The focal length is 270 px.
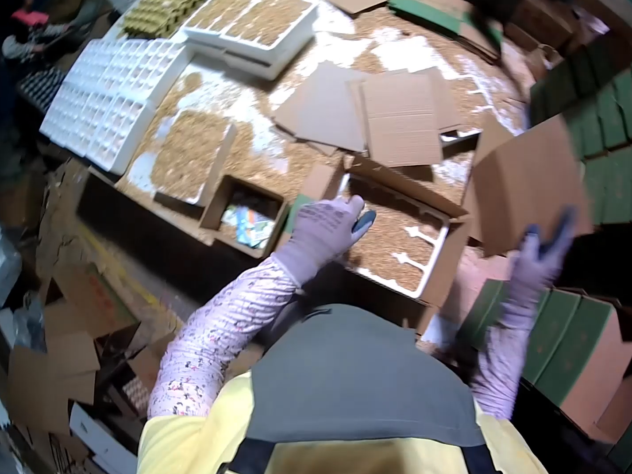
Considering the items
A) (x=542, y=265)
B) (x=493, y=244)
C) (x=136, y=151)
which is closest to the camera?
(x=542, y=265)

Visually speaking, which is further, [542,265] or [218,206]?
[218,206]

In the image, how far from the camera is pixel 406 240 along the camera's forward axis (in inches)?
20.70

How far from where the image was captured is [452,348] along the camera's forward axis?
663mm

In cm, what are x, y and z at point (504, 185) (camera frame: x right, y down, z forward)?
(30.5, -8.6, 36.0)

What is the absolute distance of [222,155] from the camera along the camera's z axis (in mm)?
664

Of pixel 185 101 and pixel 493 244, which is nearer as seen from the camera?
pixel 493 244

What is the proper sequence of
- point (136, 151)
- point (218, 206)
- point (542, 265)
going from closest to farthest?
point (542, 265), point (218, 206), point (136, 151)

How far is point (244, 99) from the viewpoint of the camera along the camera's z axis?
703mm

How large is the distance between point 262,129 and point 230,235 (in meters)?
0.304

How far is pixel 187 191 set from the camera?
62.4 cm

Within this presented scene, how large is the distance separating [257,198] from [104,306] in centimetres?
118.7

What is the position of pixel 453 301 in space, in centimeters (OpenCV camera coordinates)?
(38.7, 17.9, 68.0)

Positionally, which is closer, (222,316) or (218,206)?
(222,316)

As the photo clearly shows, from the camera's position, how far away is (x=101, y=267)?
1.365 metres

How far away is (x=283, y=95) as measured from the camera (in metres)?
0.700

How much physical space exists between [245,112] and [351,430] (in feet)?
2.519

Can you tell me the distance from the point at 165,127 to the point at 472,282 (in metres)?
1.033

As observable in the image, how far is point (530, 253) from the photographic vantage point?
285 mm

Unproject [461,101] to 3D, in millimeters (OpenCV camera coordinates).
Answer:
(404, -383, 614)

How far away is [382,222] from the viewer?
1.760 ft

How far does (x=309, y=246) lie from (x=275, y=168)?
1.257 ft

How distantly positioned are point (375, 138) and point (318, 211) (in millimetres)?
382
